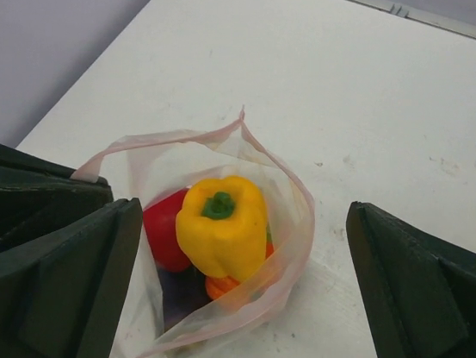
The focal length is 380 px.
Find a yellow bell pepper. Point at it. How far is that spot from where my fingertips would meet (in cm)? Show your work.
Where the fingertips would meet: pixel (242, 206), depth ~ 14.9 cm
Yellow bell pepper: pixel (221, 223), depth ~ 28.3 cm
Forward = object depth - fingertip depth = 28.3 - 14.9 = 13.4 cm
Right of the fingertips ~ -1.9 cm
Down from the fingertips ~ 2.9 cm
Total distance = sqrt(forward**2 + right**2 + down**2) = sqrt(13.4**2 + (-1.9)**2 + 2.9**2) = 13.8 cm
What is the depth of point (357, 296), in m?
0.418
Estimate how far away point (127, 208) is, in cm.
13.4
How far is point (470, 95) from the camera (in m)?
0.498
